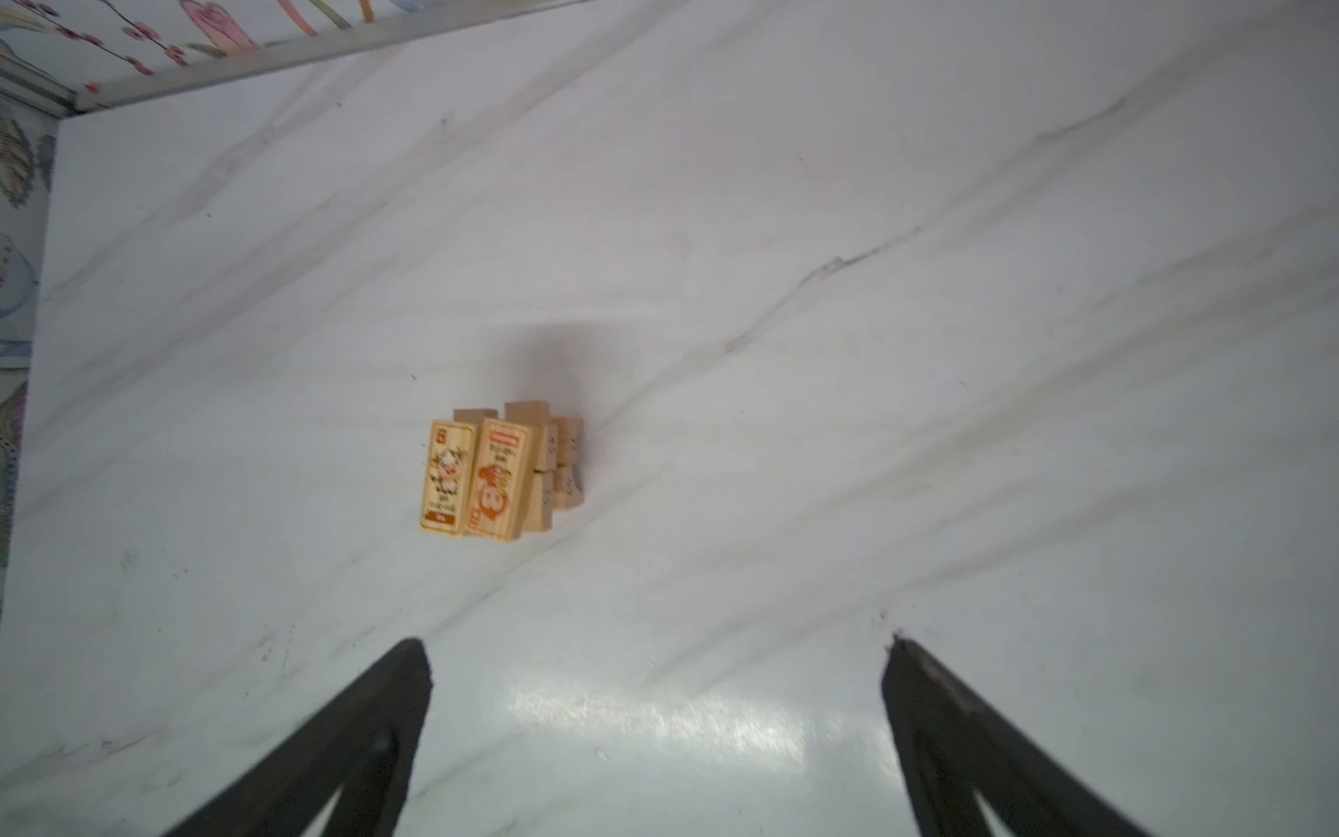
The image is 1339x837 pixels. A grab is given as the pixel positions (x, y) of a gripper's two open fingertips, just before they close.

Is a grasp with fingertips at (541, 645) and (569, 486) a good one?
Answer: No

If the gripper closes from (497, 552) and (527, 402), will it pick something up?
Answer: Yes

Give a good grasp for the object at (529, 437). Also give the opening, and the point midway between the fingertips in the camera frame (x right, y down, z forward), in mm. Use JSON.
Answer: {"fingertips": [[482, 541], [513, 406]], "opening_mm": 81, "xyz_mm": [-98, 44, 294]}

